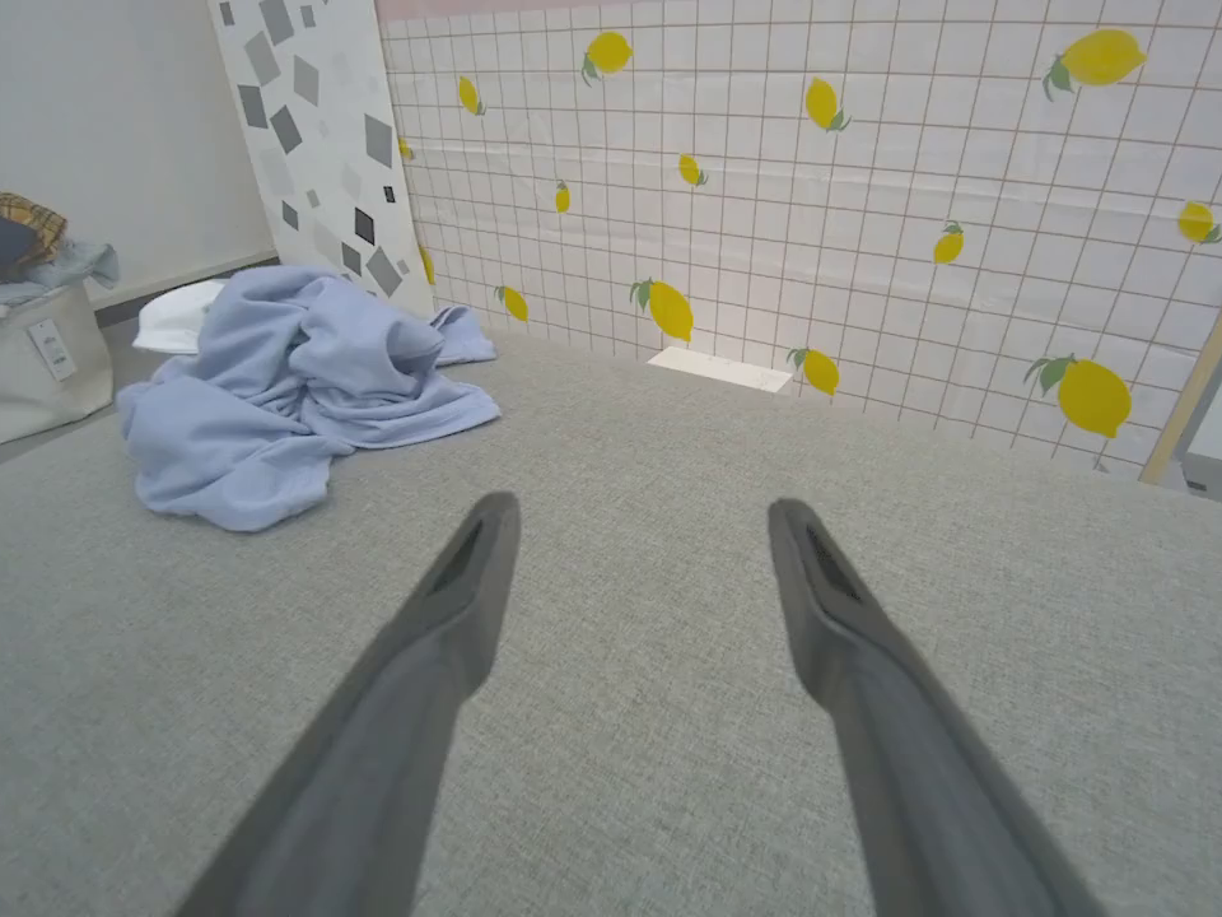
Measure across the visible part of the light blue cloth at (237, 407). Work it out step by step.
Actual span ≈ 16.0 cm
Edge pixels: (133, 458), (421, 319)
Span in pixels = √((421 − 133)² + (458 − 319)²) = 320 px
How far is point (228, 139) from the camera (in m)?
1.686
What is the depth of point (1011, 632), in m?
0.236
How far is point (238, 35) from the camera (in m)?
1.232
